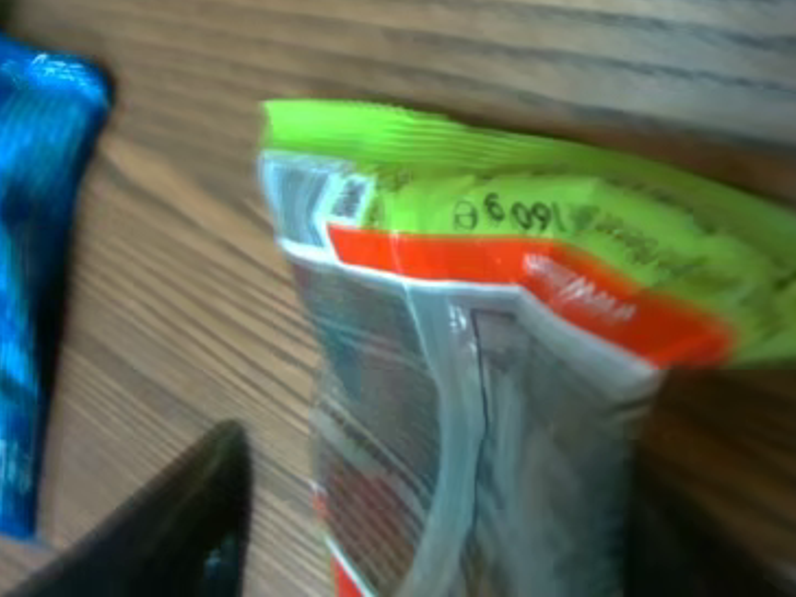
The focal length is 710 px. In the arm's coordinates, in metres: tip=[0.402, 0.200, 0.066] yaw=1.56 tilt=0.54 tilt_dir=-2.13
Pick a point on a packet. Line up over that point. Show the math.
Packet: at (523, 313)
Going straight down, the gripper lands at: (558, 309)
Gap right in the image ≈ 0.005 m (measured parallel to the ground, though from here the point appears left of the landing spot)
Gap up in the image ≈ 0.011 m
Image right, in the arm's axes = (cos(yaw), sin(yaw)) = (cos(1.56), sin(1.56)) = (0.011, 1.000)
Image up, in the arm's axes = (-sin(yaw), cos(yaw)) = (-1.000, 0.011)
Move = gap right × image right + gap up × image up = 0.005 × (0.011, 1.000) + 0.011 × (-1.000, 0.011) = (-0.011, 0.005) m
Target = tip + move = (0.402, 0.200) + (-0.011, 0.005) = (0.391, 0.205) m
Length of the move = √((-0.011)² + 0.005²) = 0.012 m
Lined up to begin with (within 0.02 m)? 0.012 < 0.02, so yes
